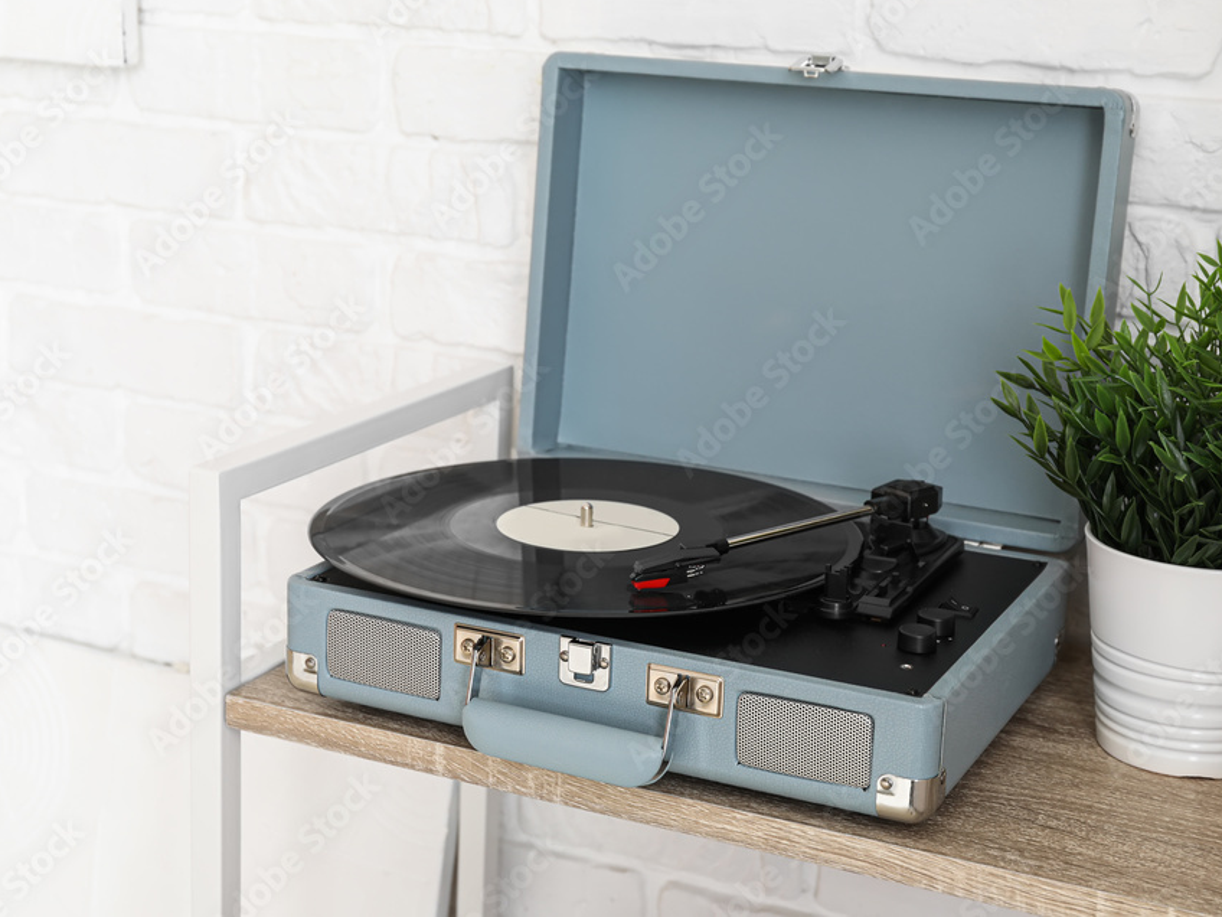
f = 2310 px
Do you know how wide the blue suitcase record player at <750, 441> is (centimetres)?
36.8 cm.
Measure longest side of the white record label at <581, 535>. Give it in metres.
0.098 m.
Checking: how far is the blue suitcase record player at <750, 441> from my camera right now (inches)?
55.6 in.
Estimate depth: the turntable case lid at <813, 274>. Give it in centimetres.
137.8 cm.
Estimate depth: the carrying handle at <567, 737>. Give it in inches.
44.0 in.
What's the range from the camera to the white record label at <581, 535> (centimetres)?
124.6 cm.
